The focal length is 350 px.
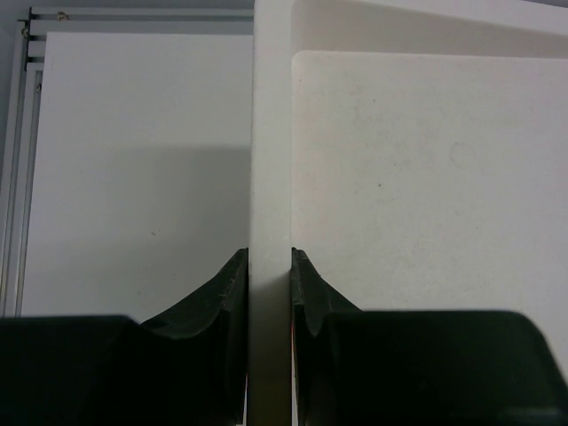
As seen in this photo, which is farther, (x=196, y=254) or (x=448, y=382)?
(x=196, y=254)

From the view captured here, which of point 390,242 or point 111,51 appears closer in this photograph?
point 390,242

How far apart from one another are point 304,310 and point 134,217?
13.71 inches

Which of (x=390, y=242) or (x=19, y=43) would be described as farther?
(x=19, y=43)

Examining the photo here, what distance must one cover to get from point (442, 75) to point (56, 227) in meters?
0.396

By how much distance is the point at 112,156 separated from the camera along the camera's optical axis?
0.393 metres

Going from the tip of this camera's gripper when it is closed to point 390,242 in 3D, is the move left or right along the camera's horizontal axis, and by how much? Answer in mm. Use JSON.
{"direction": "right", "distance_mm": 53}

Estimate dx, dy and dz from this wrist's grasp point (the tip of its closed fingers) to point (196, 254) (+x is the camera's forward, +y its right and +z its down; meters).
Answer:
(0.231, -0.093, 0.026)

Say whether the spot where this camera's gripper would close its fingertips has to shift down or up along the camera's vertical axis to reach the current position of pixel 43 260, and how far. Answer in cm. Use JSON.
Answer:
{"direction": "down", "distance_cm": 3.2}

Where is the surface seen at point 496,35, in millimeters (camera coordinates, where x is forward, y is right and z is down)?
(167, 101, -86)

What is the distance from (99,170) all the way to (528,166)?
39.7 cm

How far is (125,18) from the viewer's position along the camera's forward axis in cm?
42.3

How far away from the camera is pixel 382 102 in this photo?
0.554 feet

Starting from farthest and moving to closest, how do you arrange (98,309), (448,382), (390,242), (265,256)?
(98,309), (390,242), (265,256), (448,382)

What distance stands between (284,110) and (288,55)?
2.4cm

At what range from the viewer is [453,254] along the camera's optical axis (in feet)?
0.519

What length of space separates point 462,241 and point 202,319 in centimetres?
13.0

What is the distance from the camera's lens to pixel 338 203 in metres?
0.158

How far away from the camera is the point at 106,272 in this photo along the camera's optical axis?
0.372 metres

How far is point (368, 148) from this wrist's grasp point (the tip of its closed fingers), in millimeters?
68

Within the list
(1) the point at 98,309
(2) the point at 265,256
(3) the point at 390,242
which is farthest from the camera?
(1) the point at 98,309

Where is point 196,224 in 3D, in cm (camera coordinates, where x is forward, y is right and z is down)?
(38.6, -10.1, 1.3)

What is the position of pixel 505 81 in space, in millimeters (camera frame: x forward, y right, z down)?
(176, 111, -68)

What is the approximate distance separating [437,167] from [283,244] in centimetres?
9.1

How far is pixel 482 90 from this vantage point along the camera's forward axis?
17.3 centimetres

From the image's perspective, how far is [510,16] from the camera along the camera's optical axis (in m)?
0.164

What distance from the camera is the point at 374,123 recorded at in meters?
0.167
